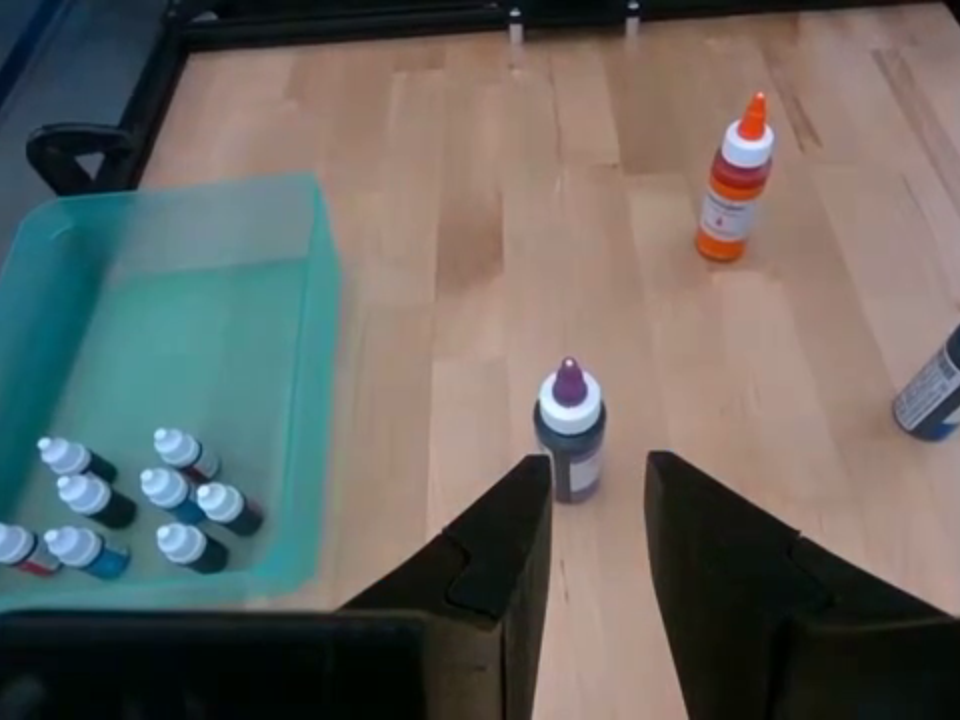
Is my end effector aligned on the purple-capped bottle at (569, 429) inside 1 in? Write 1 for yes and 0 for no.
0

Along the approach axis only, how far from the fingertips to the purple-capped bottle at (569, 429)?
around 16.6 cm

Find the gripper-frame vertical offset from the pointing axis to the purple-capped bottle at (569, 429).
7.0 cm down

